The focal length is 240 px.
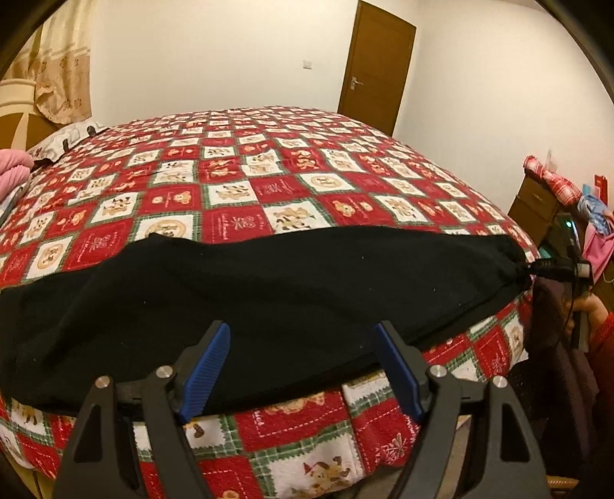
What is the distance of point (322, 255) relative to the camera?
0.241m

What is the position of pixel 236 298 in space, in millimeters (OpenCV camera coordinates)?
(-53, 30, 188)

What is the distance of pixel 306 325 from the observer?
186mm

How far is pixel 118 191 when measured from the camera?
0.306 meters

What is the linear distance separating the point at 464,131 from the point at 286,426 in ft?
8.460

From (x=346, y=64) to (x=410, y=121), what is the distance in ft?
3.398

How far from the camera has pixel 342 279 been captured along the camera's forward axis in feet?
0.735

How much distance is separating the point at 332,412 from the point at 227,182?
0.363 m

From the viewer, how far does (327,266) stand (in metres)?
0.231

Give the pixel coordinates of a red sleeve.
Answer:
(603, 346)

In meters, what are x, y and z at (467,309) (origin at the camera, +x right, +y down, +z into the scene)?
(0.206, 0.058, 0.231)

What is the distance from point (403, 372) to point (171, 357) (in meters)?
0.152

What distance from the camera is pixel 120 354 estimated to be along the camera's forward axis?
0.133 meters

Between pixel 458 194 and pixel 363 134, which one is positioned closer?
pixel 458 194

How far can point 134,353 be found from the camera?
137 mm

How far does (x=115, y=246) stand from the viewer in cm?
21.1

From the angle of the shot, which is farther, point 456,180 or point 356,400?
point 456,180

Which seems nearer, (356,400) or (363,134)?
(356,400)
